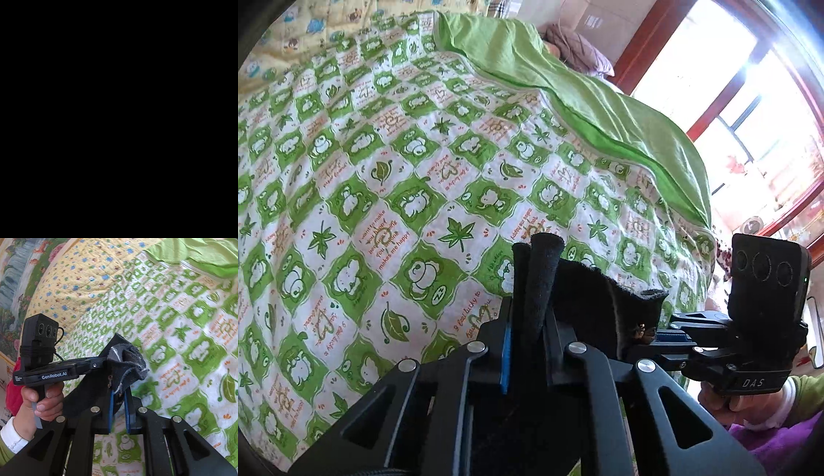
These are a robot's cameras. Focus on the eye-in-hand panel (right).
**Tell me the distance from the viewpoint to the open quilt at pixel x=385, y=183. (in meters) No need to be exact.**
The camera is 0.16 m from the open quilt at pixel x=385, y=183.

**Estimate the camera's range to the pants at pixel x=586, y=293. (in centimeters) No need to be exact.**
The camera is 12 cm from the pants at pixel x=586, y=293.

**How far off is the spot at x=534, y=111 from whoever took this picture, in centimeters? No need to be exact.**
25 cm from the camera.

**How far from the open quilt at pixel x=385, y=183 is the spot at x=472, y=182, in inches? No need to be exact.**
Roughly 3 in in a straight line.

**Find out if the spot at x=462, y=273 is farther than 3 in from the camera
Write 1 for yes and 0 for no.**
1

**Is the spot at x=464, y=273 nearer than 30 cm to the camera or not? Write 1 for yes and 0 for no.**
1

